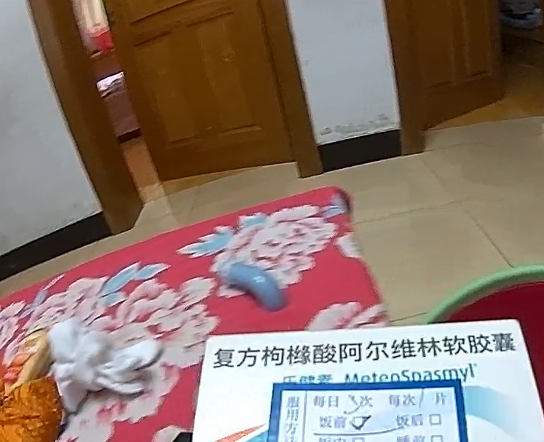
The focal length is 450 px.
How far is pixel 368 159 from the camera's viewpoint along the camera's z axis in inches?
74.54

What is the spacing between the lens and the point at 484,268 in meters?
1.107

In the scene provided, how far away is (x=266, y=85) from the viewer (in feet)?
6.360

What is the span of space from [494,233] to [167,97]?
64.05 inches

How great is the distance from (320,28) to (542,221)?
1.073 metres

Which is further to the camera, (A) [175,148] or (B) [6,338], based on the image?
(A) [175,148]

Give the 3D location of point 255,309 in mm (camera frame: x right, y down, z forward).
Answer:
(-13, 65, 332)

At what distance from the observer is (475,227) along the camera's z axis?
1290 millimetres

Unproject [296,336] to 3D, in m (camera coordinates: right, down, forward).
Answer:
(0.006, 0.031, 0.117)

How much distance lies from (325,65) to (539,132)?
3.483 ft

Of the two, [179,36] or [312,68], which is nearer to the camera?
[312,68]

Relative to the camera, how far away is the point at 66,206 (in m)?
1.936

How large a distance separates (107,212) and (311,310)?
1828mm

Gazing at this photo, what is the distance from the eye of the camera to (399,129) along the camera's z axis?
5.993ft

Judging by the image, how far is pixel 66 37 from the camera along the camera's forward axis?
165.0 cm

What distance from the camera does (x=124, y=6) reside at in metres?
1.933

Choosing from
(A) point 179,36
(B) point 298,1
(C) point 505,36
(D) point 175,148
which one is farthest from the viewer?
(C) point 505,36

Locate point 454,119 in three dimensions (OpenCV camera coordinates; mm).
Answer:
(913, -565, 2168)

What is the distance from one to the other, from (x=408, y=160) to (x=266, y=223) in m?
1.513

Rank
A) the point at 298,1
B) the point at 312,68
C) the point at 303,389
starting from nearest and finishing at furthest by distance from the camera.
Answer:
the point at 303,389 < the point at 298,1 < the point at 312,68

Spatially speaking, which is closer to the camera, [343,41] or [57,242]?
[343,41]

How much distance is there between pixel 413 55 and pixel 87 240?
5.367 ft

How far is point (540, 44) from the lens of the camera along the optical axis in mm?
2862
